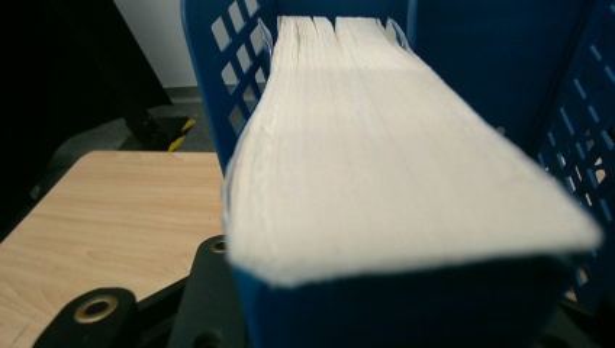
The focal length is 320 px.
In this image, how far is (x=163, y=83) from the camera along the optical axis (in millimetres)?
1701

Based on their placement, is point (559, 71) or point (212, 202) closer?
point (559, 71)

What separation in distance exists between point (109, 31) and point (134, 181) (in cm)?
113.6

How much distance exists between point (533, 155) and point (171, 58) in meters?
1.695

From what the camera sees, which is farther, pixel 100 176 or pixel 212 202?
pixel 100 176

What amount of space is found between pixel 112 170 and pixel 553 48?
22.22 inches

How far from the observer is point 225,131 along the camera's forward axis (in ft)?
0.484

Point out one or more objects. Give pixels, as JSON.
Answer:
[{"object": "thick blue book", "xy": [376, 145]}]

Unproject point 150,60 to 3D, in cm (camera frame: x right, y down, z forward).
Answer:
(-79.6, -57.9, 159.5)

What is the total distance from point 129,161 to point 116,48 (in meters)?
1.085

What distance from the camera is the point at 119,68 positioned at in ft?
4.484

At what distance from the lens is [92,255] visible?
39.5cm

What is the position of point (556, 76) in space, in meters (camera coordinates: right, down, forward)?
(0.143, -0.056, 0.179)

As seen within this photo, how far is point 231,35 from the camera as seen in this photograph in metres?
0.149

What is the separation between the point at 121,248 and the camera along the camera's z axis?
1.292ft

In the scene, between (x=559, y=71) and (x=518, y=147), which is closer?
(x=559, y=71)

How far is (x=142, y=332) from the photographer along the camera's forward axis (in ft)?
0.233

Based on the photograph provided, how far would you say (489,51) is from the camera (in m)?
0.181
